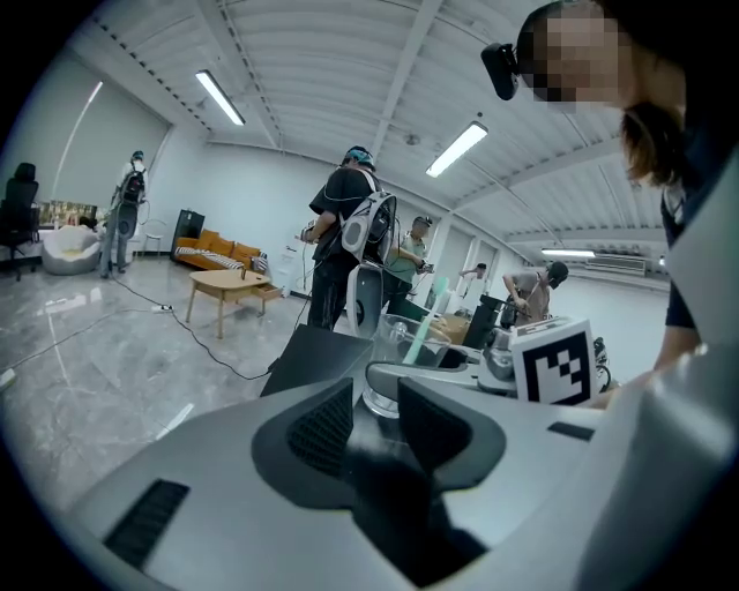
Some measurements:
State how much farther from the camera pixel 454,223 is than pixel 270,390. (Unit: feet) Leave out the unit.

11.3

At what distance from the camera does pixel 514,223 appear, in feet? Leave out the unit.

9.7

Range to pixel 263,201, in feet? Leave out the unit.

9.2

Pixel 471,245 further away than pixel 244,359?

yes

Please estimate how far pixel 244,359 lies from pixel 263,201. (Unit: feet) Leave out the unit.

10.1

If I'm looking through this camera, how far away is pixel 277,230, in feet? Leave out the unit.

9.7

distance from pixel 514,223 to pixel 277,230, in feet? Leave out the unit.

15.9

